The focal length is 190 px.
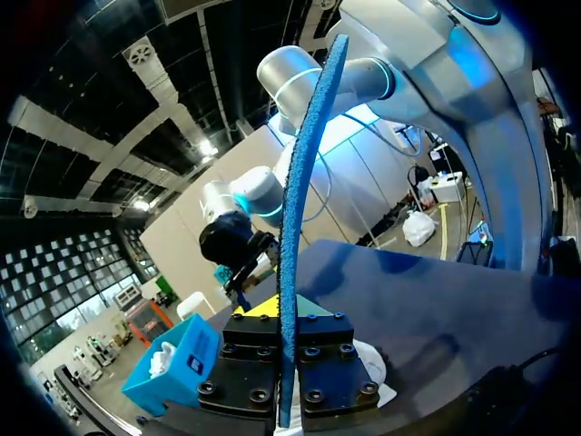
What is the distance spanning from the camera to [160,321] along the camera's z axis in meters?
2.536

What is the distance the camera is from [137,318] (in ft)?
7.041

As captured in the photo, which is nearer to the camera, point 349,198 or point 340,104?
point 340,104

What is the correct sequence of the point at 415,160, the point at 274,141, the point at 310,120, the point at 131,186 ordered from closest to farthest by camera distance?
the point at 310,120 < the point at 274,141 < the point at 415,160 < the point at 131,186

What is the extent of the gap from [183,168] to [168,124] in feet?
6.522

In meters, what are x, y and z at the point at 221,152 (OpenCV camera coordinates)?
(-2.678, -2.806, 6.981)

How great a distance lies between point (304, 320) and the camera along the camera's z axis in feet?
0.269

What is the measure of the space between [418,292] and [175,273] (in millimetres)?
2781

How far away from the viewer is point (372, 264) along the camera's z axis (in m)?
0.502

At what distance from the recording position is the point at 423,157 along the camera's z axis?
2.083 metres

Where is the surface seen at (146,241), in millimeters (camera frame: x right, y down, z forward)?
(-2035, 267, 2186)

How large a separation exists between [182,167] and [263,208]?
746.3 centimetres

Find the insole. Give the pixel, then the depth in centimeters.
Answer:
[291, 227], 6.9 centimeters

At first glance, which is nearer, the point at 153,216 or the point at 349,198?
the point at 349,198

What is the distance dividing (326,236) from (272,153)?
1158 millimetres

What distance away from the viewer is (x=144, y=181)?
5886 mm

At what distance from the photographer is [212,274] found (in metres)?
2.382

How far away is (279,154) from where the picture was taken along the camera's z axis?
2.098m
